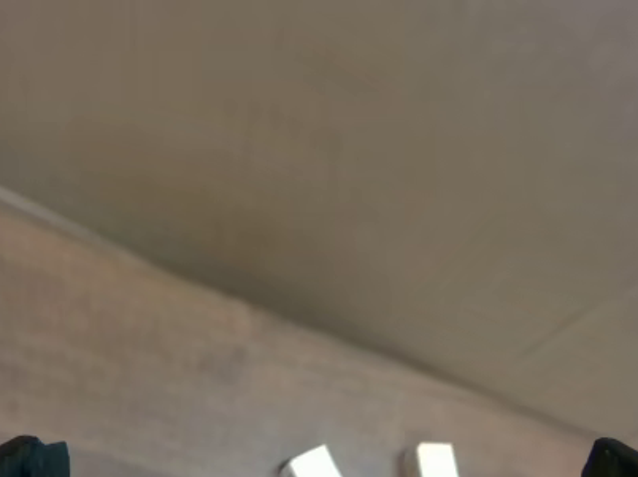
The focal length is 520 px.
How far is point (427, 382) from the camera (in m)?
0.485
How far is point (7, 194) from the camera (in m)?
0.504
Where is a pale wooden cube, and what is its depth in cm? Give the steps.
Pixel: (427, 460)
Edge pixels: (404, 469), (454, 461)
Size in pixels = sqrt((454 - 404)**2 + (469 - 461)**2) = 51 px
Actual size ~ 4.1 cm
Depth = focal length * actual size / size in pixels = 520 * 4.1 / 51 = 41.8 cm
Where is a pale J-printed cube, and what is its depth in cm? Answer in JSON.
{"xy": [308, 474], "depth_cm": 36.8}
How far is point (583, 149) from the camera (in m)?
0.305
